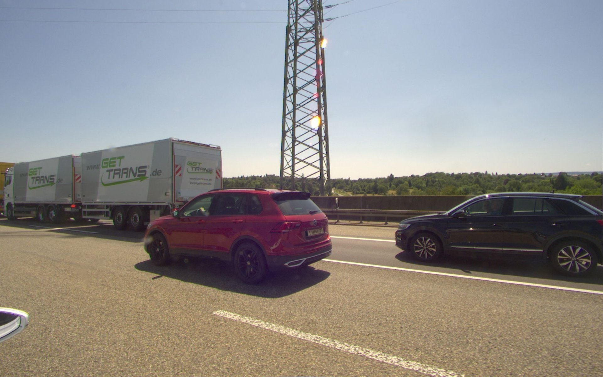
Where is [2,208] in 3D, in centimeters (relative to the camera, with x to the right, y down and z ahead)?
(-2277, 107, 2349)

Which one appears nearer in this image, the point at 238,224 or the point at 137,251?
the point at 238,224

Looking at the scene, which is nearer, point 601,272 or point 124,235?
point 601,272

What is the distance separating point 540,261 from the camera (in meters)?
5.94

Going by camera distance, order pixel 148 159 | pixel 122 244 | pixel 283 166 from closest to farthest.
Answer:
1. pixel 122 244
2. pixel 148 159
3. pixel 283 166

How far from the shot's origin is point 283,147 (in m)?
45.6

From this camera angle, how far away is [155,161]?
12.5 m

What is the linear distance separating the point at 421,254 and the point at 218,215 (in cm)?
536

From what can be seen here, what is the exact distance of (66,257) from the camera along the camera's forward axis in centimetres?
770

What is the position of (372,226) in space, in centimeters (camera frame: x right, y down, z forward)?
(345, 151, 1496)

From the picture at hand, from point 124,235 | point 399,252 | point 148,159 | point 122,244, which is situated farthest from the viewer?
point 148,159

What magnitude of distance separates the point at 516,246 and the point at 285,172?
40.1m

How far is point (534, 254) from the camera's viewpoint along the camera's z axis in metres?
5.95

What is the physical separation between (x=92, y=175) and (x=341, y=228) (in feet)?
40.8

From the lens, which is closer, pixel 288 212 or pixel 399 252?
pixel 288 212

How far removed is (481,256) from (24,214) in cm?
2543

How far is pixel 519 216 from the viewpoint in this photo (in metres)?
7.33

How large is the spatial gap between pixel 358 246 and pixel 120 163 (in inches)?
440

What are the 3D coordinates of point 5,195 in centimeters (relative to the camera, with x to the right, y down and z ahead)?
(-2251, 7, 2344)

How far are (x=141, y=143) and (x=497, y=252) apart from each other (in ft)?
42.2

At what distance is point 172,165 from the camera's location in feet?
38.8

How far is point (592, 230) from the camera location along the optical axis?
5.51 meters

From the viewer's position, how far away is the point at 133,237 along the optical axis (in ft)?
37.7
